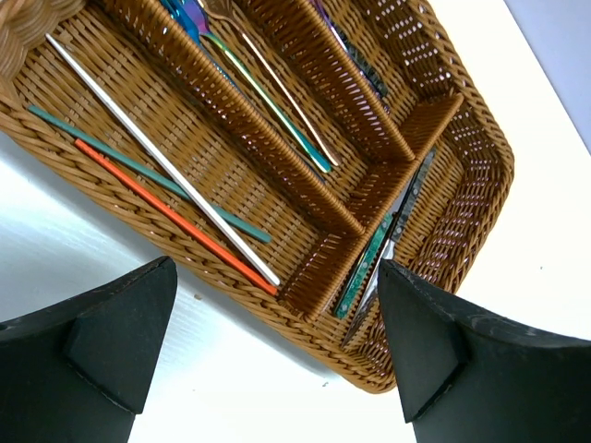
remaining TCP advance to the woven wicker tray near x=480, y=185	8 inches
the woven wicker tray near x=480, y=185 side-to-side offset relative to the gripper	right: 9 inches
